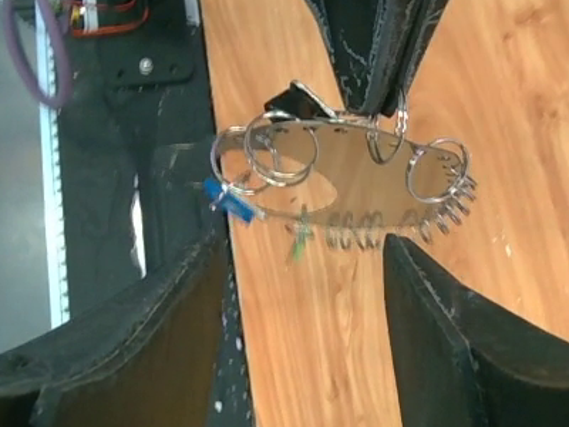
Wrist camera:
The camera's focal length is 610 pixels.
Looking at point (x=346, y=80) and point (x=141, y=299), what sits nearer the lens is point (x=141, y=299).
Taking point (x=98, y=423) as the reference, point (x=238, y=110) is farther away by 41.6 cm.
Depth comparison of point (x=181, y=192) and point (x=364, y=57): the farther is point (x=181, y=192).
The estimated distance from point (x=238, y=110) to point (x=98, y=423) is 42.9 cm.
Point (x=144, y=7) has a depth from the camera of 48.4 cm.
